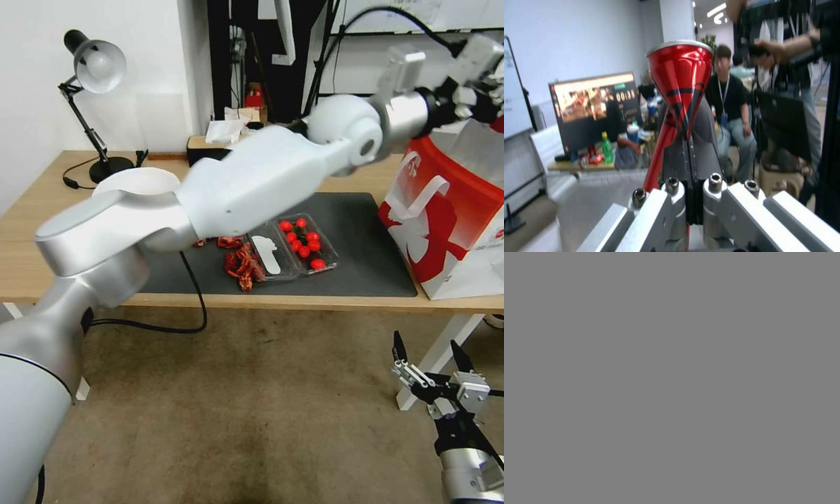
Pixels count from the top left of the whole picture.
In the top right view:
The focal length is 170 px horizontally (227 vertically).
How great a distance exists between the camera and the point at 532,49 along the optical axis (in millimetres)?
2277

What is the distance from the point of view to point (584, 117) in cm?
114.8

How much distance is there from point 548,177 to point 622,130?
2.443ft

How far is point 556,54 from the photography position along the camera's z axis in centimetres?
259.9

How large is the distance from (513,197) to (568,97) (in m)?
1.934

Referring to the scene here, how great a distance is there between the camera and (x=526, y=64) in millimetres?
2205

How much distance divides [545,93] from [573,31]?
99.8 cm

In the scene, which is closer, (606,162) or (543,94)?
(606,162)

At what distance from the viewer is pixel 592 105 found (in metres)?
1.185

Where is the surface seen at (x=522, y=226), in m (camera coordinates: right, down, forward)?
(-1.787, 0.885, 2.011)

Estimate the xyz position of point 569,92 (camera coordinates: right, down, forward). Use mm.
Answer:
(-657, -168, 1091)

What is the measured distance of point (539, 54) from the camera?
7.775ft

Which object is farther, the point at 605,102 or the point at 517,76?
the point at 517,76

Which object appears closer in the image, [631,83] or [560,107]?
[560,107]

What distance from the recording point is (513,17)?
6.864 ft

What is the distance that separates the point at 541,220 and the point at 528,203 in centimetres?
49.4

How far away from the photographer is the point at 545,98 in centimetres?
243.4

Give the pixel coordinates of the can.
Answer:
[679,80]
